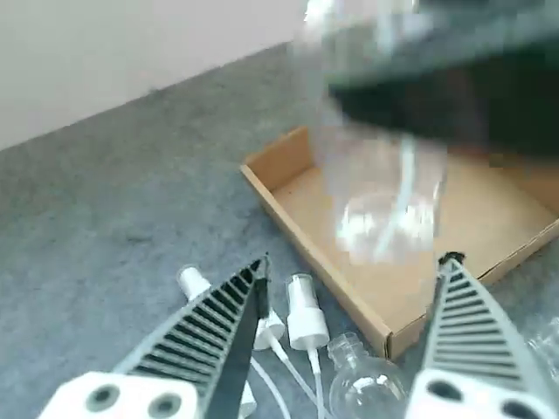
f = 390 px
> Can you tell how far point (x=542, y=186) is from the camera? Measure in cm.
24.7 cm
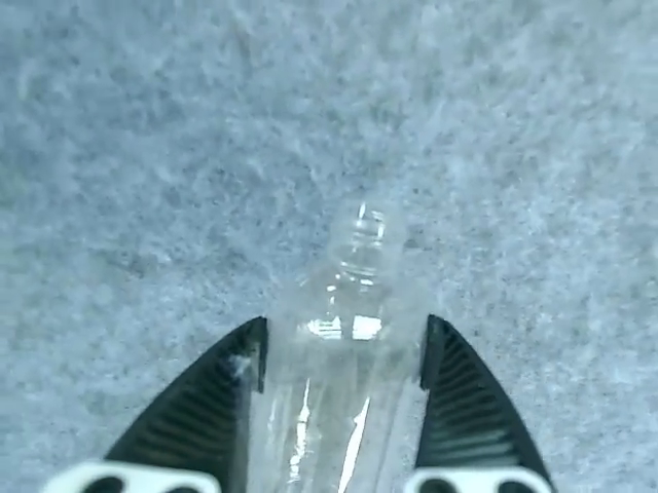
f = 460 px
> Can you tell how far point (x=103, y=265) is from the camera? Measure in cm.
13.6 cm
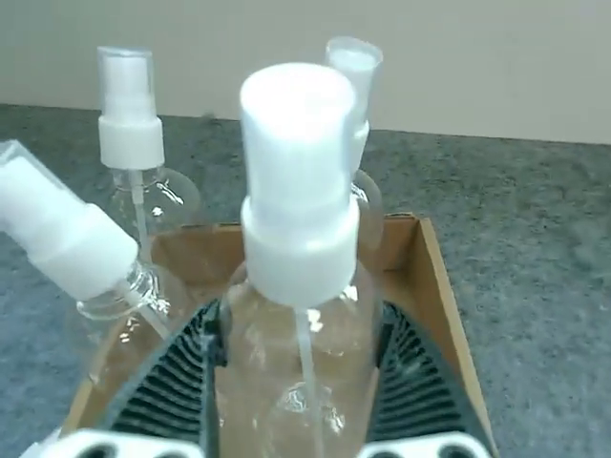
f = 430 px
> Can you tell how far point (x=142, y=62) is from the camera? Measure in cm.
15.3 cm
